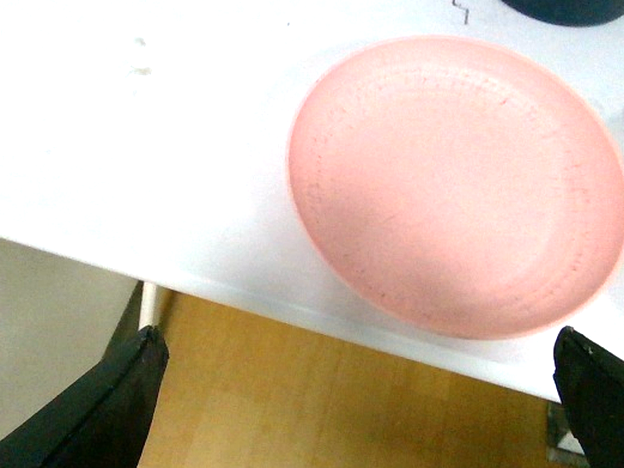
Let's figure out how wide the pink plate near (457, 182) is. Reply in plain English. It measures about 221 mm.
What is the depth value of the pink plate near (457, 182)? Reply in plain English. That's 337 mm.
